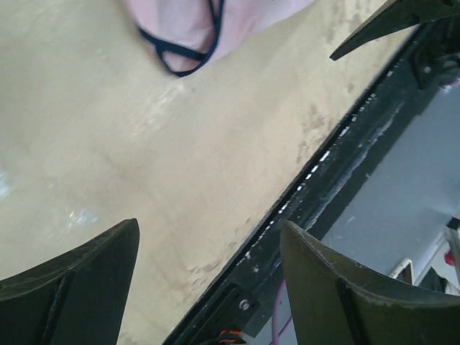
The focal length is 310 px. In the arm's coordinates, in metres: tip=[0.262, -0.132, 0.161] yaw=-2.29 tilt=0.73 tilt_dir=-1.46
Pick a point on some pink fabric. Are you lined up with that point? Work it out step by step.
Pink fabric: at (174, 19)
Going straight down, the gripper lands at: (125, 153)
Error right in the picture ≈ 0.049 m
Error up in the picture ≈ 0.109 m
Picture right, in the arm's axes = (cos(yaw), sin(yaw)) = (cos(-2.29), sin(-2.29)) = (-0.659, -0.752)
Picture up, in the arm's axes = (-sin(yaw), cos(yaw)) = (0.752, -0.659)
Move = error right × picture right + error up × picture up = 0.049 × (-0.659, -0.752) + 0.109 × (0.752, -0.659) = (0.050, -0.109) m
Target = tip + move = (0.262, -0.132) + (0.050, -0.109) = (0.312, -0.241) m
Distance to move = √(0.050² + (-0.109)²) = 0.120 m
Lined up (within 0.02 m)? 0.120 ≥ 0.02, so no
